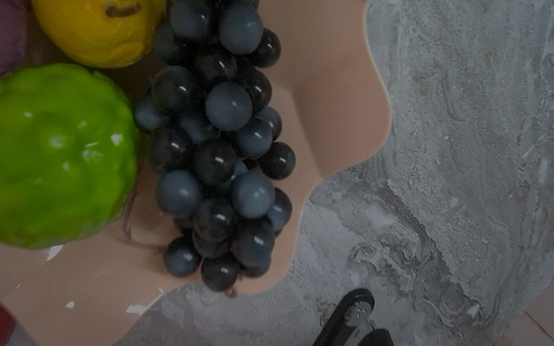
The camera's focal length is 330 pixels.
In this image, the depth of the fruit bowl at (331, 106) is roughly 0.171 m.
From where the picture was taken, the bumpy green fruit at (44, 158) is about 0.113 m away.
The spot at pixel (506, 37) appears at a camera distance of 0.245 m.
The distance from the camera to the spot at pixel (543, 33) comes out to 0.254 m.
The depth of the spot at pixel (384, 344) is 0.289 m.
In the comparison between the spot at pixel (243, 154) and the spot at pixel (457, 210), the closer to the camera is the spot at pixel (243, 154).
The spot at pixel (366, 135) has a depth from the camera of 0.165 m.
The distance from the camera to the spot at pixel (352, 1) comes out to 0.147 m.
